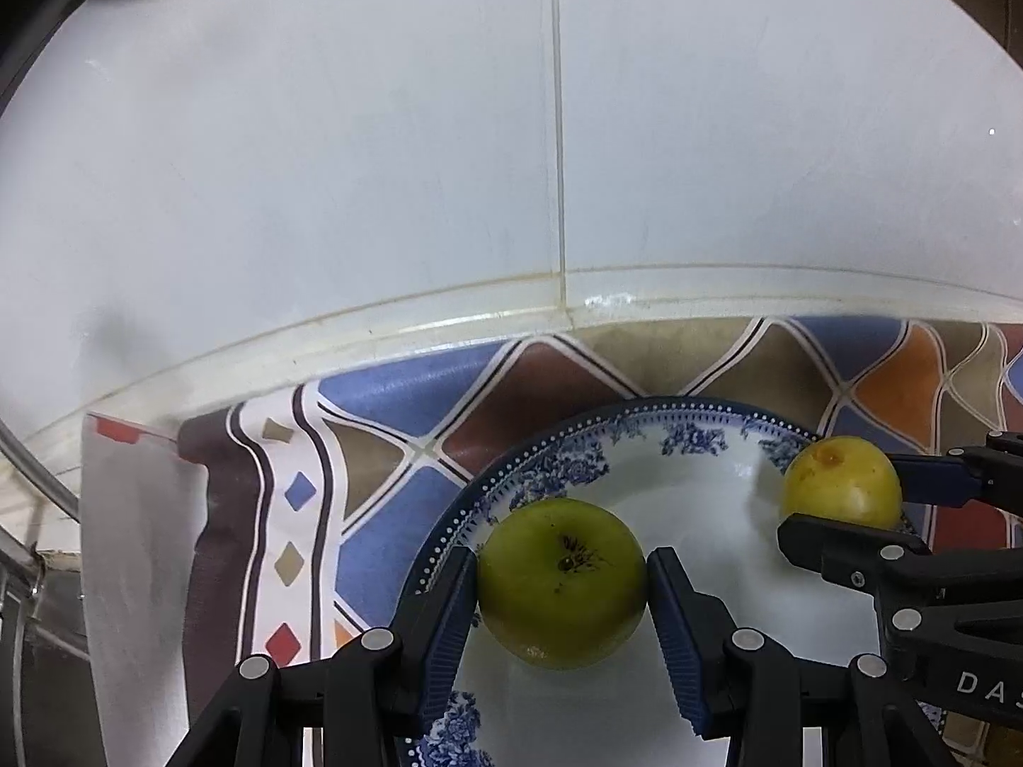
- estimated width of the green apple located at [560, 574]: 4.3 centimetres
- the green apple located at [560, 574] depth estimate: 10.0 centimetres
